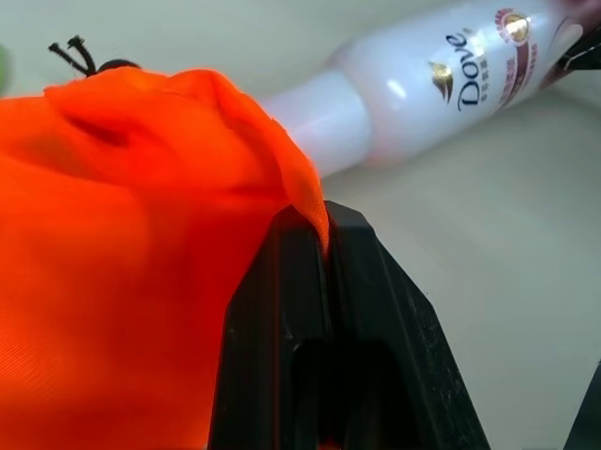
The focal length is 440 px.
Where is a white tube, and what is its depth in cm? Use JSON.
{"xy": [401, 88], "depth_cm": 13.2}
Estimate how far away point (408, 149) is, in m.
0.141
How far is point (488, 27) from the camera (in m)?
0.142
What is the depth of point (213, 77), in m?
0.113
